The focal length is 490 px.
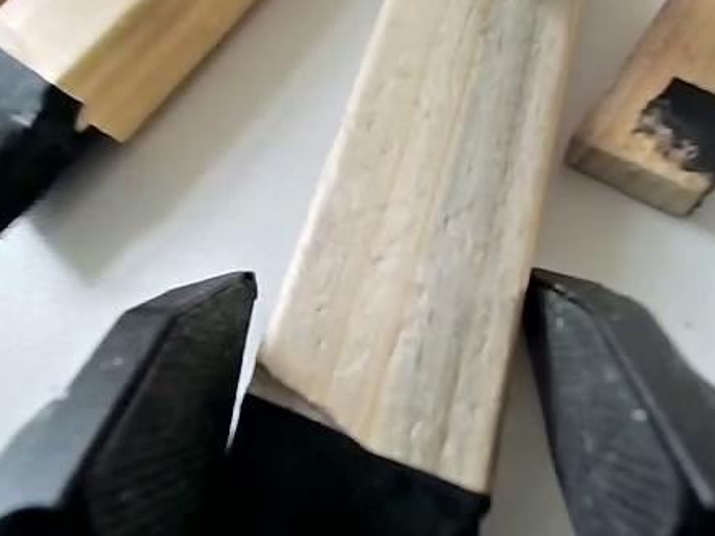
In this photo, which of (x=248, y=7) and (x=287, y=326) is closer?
(x=287, y=326)

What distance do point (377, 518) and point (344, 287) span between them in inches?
1.42

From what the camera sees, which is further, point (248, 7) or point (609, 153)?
point (248, 7)

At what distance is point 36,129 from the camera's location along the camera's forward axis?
10.3 centimetres

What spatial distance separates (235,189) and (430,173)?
47mm

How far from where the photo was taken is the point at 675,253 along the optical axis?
10.0cm

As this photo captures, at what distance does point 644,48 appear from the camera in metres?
0.101

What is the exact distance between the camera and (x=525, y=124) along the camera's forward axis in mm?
91

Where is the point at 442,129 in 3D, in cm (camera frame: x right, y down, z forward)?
(1.6, -2.7, 9.3)

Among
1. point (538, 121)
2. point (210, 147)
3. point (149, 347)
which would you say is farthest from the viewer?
point (210, 147)

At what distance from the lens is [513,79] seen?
0.096 m

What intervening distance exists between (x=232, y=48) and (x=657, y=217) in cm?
11.1

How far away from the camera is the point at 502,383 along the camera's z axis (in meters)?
0.078

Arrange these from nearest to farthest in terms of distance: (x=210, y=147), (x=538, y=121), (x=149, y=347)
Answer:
(x=149, y=347)
(x=538, y=121)
(x=210, y=147)

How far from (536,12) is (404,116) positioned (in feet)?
0.125

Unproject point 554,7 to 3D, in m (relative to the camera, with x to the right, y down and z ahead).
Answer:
(0.042, -0.055, 0.100)

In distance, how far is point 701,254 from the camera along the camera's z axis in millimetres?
99

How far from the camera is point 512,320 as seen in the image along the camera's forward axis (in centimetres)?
8.1

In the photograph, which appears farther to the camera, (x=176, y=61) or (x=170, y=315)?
(x=176, y=61)

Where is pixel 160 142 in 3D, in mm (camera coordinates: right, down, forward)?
(-46, -30, 120)

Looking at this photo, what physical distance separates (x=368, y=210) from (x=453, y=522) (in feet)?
0.172

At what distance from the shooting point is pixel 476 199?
88 millimetres
